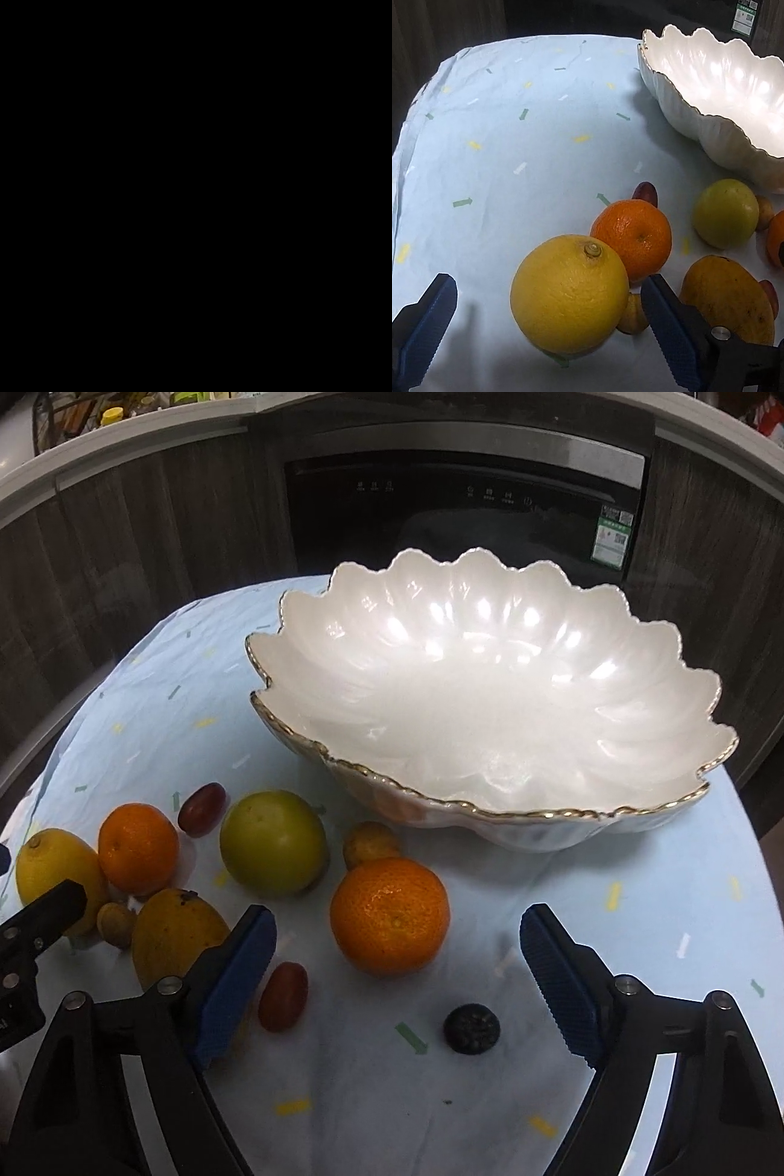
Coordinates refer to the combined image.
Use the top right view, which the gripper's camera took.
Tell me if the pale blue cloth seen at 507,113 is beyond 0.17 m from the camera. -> Yep.
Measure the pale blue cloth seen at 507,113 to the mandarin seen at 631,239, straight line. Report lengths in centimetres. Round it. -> 18 cm.
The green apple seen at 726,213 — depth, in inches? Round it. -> 6 in.
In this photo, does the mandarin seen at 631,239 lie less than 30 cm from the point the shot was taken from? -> Yep.
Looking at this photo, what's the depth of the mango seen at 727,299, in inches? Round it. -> 5 in.
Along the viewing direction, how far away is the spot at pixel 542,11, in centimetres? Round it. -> 55 cm.
